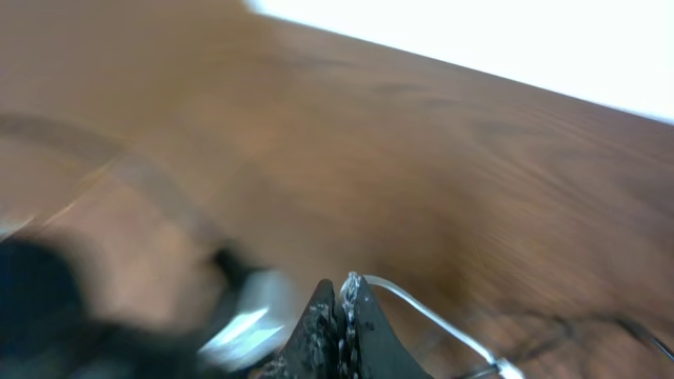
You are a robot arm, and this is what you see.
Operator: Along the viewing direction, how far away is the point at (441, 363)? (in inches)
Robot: 15.3
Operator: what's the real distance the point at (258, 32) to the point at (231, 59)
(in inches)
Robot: 4.2
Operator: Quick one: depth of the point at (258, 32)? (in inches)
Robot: 36.0
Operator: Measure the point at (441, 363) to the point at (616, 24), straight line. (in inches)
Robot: 16.9
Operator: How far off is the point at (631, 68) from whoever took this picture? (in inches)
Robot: 15.9
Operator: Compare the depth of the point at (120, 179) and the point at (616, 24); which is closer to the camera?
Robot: point at (616, 24)
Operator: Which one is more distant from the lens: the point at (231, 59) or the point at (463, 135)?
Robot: point at (231, 59)
